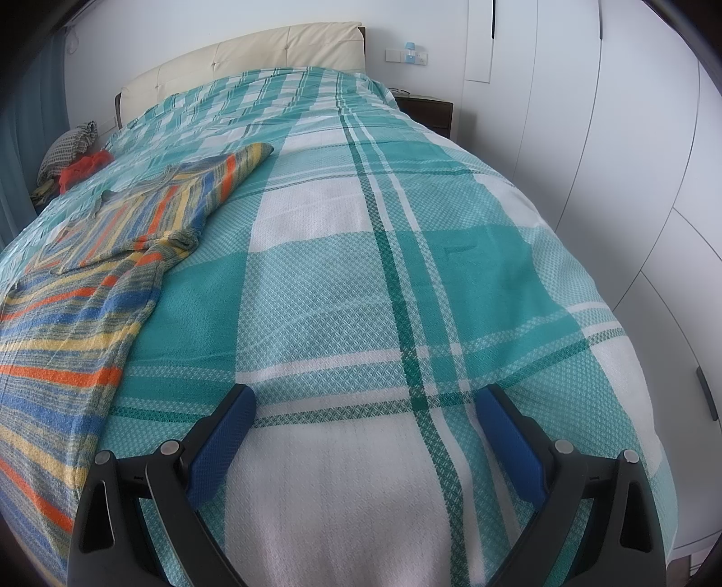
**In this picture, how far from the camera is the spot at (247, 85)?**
~89.8 centimetres

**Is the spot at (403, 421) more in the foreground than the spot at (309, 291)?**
yes

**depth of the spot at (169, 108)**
~91.2 centimetres

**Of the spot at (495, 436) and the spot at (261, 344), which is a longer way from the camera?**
the spot at (261, 344)

